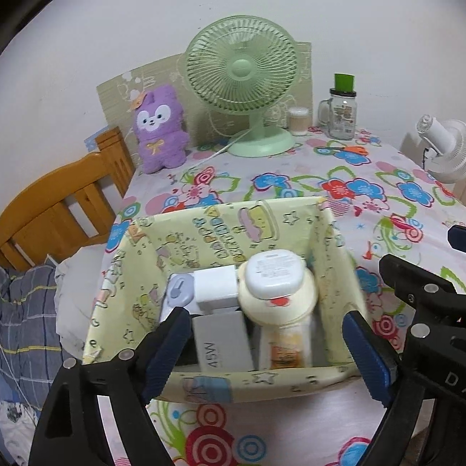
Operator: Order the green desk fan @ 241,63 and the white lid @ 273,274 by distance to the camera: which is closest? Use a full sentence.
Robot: Looking at the green desk fan @ 241,63 and the white lid @ 273,274, the camera sits closer to the white lid.
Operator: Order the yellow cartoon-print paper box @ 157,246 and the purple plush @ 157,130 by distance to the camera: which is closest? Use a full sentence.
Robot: Looking at the yellow cartoon-print paper box @ 157,246 and the purple plush @ 157,130, the camera sits closer to the yellow cartoon-print paper box.
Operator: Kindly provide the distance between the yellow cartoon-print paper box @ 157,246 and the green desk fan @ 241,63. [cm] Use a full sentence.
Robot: The vector from the yellow cartoon-print paper box @ 157,246 to the green desk fan @ 241,63 has a length of 32.7 cm.
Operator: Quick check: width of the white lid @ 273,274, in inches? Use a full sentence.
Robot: The true width of the white lid @ 273,274 is 2.1 in.
